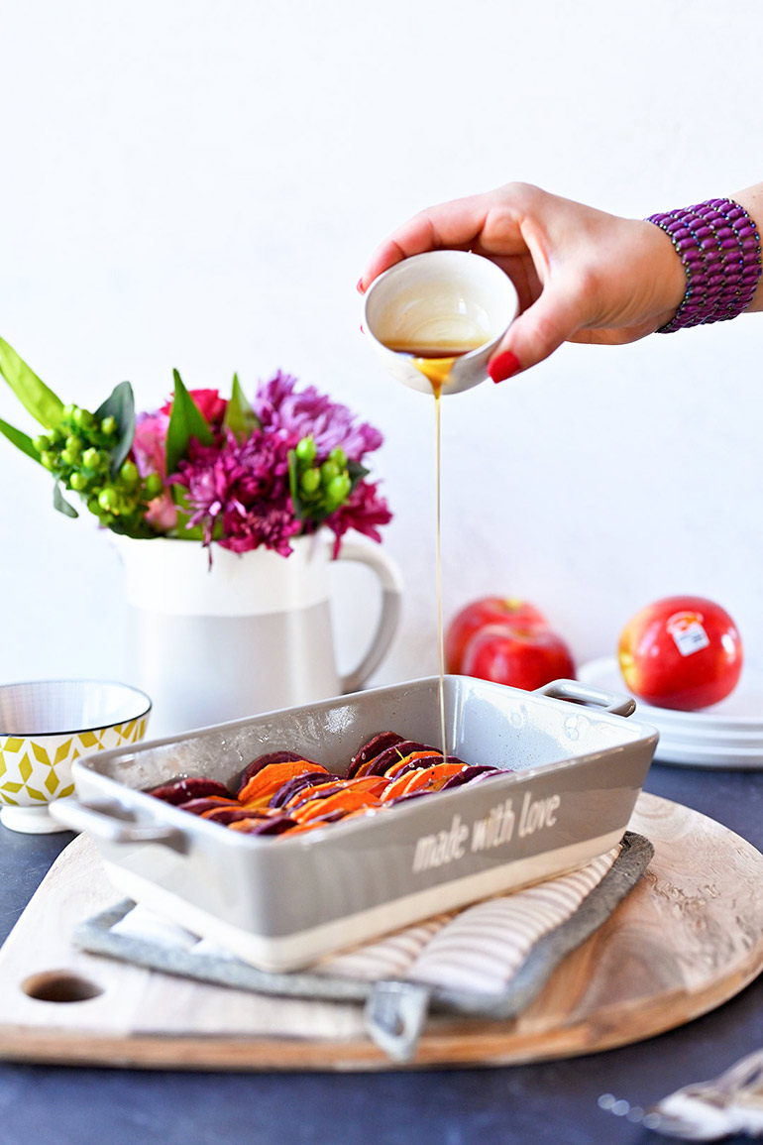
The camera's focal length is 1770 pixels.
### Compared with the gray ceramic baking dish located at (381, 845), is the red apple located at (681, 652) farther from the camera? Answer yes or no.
Yes.

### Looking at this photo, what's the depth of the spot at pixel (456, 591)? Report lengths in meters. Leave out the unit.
1.34

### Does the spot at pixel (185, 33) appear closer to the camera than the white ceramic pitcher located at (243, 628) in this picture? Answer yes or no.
No.

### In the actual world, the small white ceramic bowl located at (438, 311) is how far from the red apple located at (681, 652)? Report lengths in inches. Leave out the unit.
13

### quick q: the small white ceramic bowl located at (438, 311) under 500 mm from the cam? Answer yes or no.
No.

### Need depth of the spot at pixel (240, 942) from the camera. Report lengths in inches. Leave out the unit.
30

